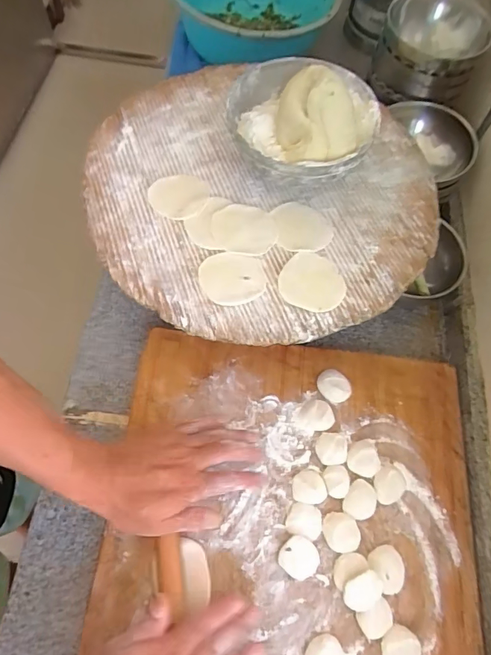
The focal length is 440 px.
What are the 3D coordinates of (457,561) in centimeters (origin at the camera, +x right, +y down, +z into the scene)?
(22.5, 24.9, 46.4)

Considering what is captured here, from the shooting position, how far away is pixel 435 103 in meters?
0.63

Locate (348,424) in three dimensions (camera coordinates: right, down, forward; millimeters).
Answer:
(122, 115, 516)

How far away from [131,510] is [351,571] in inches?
9.09

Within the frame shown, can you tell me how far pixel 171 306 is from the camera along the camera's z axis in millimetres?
458

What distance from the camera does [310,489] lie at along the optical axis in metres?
0.48

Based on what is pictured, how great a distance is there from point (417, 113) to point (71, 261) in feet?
5.21

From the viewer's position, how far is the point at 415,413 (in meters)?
0.53

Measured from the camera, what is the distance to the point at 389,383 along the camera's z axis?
0.54 meters

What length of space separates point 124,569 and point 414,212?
0.51m

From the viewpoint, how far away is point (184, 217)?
1.652ft

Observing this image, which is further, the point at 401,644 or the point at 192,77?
the point at 192,77

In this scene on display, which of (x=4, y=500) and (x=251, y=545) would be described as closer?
(x=251, y=545)

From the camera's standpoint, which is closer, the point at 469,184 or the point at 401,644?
the point at 401,644

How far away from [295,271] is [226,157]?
0.19 metres

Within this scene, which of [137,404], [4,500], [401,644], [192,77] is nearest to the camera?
[401,644]

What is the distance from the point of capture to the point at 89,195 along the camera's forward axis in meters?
0.51

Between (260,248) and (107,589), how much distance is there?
1.272ft

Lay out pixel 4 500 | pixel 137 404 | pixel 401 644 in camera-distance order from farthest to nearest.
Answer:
pixel 4 500 → pixel 137 404 → pixel 401 644

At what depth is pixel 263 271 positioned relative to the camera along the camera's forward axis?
0.48 m

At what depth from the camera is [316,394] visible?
528mm

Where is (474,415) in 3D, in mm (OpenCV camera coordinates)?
(272, 104, 517)

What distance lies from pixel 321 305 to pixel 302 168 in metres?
0.14
